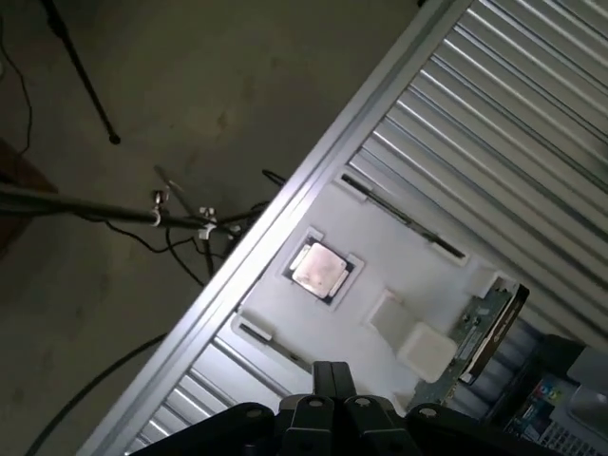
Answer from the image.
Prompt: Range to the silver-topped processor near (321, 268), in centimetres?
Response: 35.1 cm

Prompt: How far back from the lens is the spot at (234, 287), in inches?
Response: 14.8 in

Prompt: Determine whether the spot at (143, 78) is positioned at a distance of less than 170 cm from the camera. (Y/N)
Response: Y

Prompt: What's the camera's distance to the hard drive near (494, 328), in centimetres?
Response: 28.9 cm

